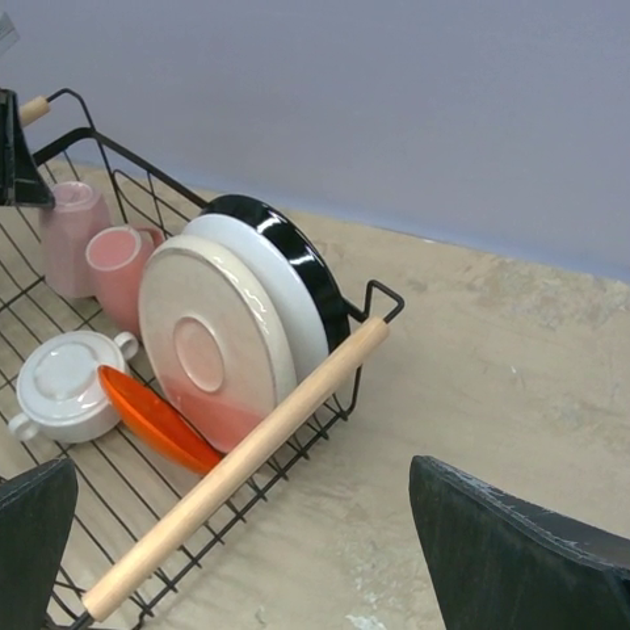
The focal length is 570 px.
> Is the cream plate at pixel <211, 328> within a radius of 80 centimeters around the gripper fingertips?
Yes.
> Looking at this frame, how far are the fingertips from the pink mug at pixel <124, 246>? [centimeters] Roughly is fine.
45 centimeters.
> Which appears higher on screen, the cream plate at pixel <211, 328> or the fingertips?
The cream plate at pixel <211, 328>.
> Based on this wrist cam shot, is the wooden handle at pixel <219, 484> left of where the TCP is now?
Yes.
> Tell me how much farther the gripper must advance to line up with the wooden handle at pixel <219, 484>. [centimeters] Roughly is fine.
10 centimeters.
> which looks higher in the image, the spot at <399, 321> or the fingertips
The spot at <399, 321>.
